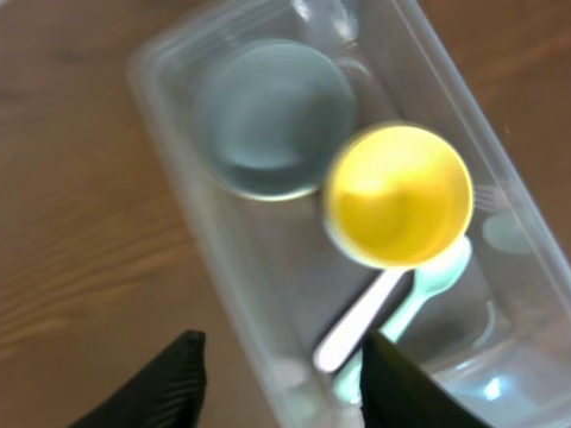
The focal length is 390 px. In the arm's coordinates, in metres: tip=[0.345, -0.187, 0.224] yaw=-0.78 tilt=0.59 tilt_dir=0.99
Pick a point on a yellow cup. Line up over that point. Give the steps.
Yellow cup: pixel (399, 195)
Spot straight below the gripper: (311, 286)
Error right in the picture ≈ 0.062 m
Error up in the picture ≈ 0.065 m
Picture right, in the arm's axes = (cos(yaw), sin(yaw)) = (cos(-0.78), sin(-0.78)) = (0.711, -0.703)
Picture up, in the arm's axes = (-sin(yaw), cos(yaw)) = (0.703, 0.711)
Move = error right × picture right + error up × picture up = 0.062 × (0.711, -0.703) + 0.065 × (0.703, 0.711) = (0.090, 0.003) m
Goal = tip + move = (0.345, -0.187) + (0.090, 0.003) = (0.435, -0.184) m
Length of the move = √(0.090² + 0.003²) = 0.090 m
Lined up already (within 0.02 m)? 0.090 ≥ 0.02, so no
